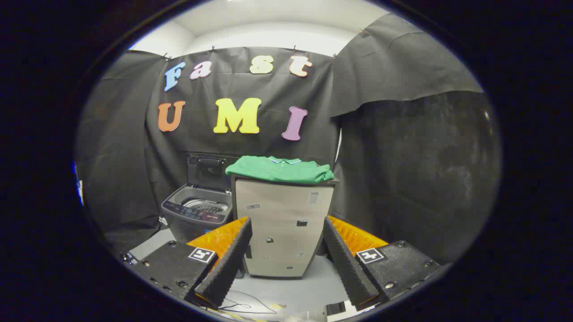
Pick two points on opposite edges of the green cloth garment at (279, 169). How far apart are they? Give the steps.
Physical size ~ 38.3 cm
Edge pixels: (230, 165), (333, 174)
Apparent size = sqrt((333 - 230)**2 + (174 - 165)**2) = 103 px
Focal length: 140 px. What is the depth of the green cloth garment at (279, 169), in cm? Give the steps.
Distance = focal length * physical size / apparent size = 140 * 38.3 / 103 = 52.1 cm
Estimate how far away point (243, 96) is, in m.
0.958
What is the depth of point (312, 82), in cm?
99.3
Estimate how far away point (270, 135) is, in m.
1.072
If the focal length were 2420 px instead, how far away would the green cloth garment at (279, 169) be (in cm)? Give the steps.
Distance = focal length * physical size / apparent size = 2420 * 38.3 / 103 = 899.9 cm
